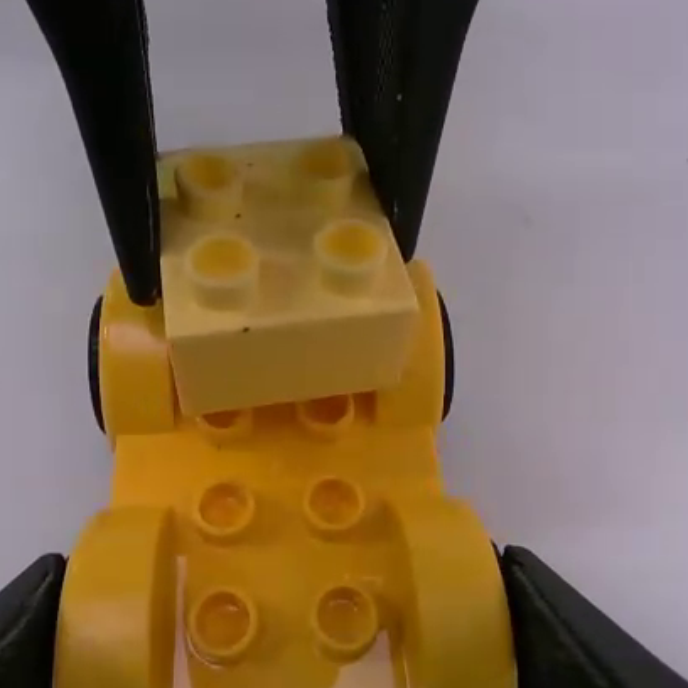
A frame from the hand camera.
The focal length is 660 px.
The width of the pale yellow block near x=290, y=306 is 33 mm.
